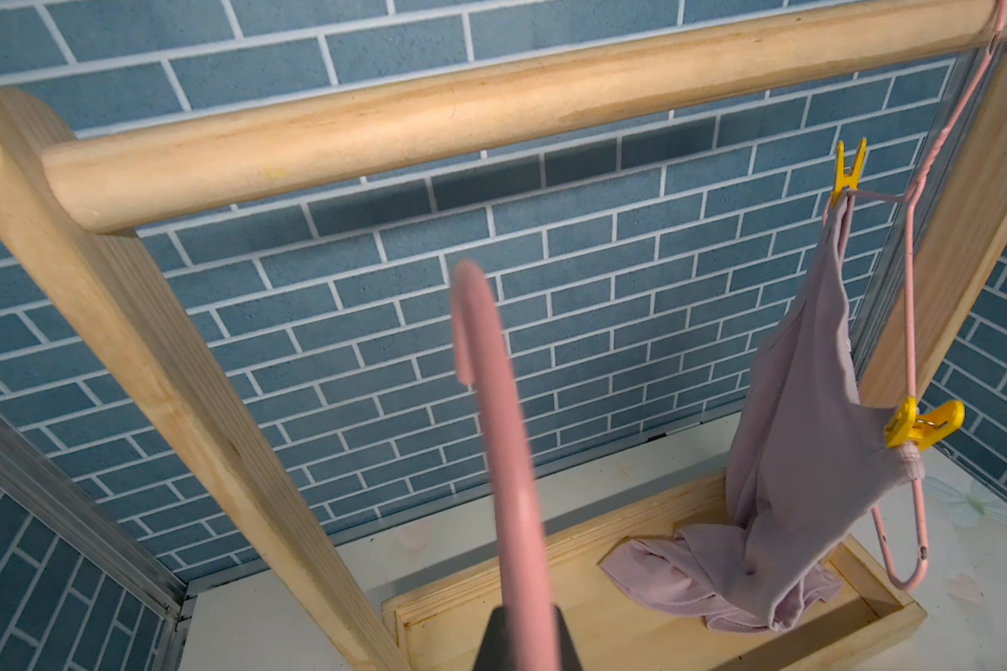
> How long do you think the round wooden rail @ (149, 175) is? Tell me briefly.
Maybe 407 mm.
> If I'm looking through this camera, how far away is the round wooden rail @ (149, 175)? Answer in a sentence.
I'd say 154 mm.
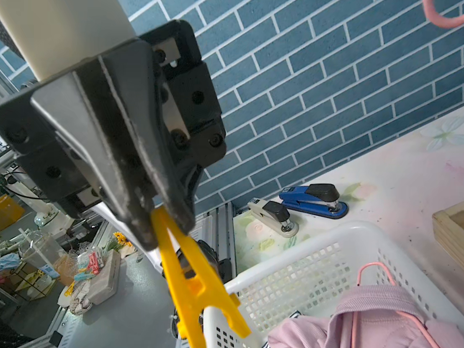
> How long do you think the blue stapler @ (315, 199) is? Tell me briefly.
Maybe 137 mm.
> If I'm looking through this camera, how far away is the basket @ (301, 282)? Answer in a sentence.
I'd say 416 mm.
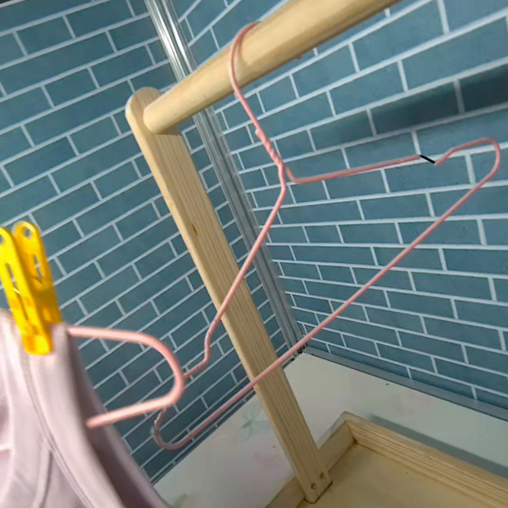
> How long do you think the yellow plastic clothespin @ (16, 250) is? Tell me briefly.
Maybe 53 mm.
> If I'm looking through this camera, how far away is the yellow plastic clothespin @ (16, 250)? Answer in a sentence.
I'd say 182 mm.
